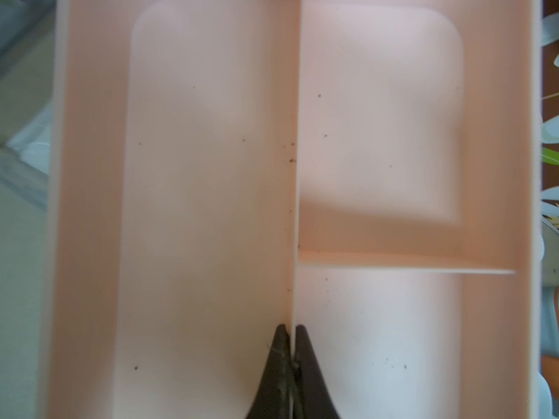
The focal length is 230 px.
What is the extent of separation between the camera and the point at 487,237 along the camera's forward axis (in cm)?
8.5

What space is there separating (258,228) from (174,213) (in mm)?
34

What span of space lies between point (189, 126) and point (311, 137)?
0.049m

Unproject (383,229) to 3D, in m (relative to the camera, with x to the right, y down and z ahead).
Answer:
(0.043, 0.008, 0.095)

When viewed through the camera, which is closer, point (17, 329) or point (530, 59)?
point (530, 59)

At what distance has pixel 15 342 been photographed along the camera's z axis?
0.685 feet

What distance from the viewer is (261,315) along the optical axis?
98 millimetres

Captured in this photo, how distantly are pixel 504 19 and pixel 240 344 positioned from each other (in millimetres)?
151

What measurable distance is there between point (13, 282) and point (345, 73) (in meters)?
0.303

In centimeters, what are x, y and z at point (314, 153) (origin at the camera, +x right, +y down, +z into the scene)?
(1.5, -2.2, 9.7)

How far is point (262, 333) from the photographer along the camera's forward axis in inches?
3.86

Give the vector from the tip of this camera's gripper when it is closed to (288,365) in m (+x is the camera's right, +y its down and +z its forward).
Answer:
(-0.002, -0.003, -0.021)

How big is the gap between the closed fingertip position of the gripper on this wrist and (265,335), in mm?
11

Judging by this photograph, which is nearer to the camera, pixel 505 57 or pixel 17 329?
pixel 505 57

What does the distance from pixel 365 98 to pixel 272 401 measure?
0.337 ft

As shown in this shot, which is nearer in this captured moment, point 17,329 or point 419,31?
point 419,31

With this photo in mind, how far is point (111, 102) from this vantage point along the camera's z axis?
89 mm

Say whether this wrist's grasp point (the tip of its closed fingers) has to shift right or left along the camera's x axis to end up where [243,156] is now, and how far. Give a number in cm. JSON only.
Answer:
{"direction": "left", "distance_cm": 1.9}

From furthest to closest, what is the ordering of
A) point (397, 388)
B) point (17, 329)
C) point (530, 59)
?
point (17, 329), point (397, 388), point (530, 59)

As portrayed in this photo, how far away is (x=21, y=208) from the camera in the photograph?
22.3 cm

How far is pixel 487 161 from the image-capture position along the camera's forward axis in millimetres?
85

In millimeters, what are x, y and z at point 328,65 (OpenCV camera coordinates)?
(21, -55, 94)

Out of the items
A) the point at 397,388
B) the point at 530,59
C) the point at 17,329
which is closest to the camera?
the point at 530,59

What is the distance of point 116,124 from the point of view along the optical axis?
0.092 m

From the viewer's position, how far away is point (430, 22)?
0.297 ft

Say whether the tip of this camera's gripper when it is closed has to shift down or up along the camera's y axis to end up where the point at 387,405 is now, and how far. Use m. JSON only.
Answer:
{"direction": "down", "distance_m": 0.029}
